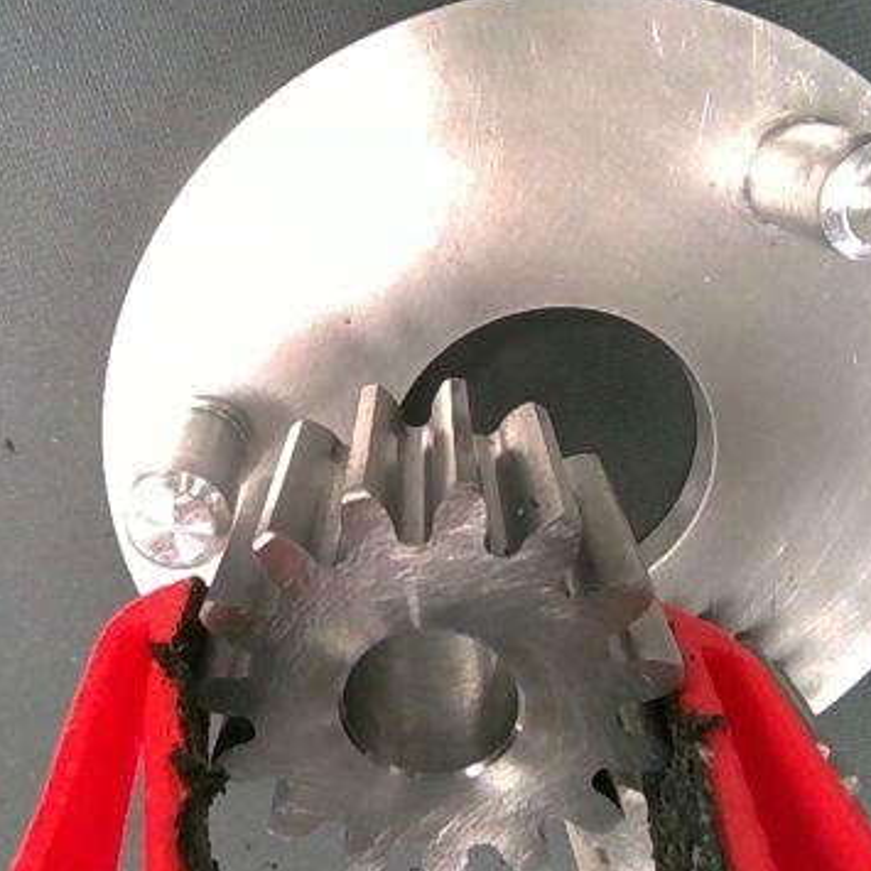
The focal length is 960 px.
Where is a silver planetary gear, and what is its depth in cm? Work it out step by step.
Pixel: (437, 617)
Opposite edges: (212, 598), (678, 669)
Apparent span = √((678 − 212)² + (669 − 598)²) = 471 px
Actual span ≈ 3.9 cm
Distance from the camera = focal length × actual span ÷ apparent span = 960 × 3.9 ÷ 471 = 7.9 cm
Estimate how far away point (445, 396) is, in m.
0.09
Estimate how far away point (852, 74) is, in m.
0.13
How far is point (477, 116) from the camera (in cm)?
12.6
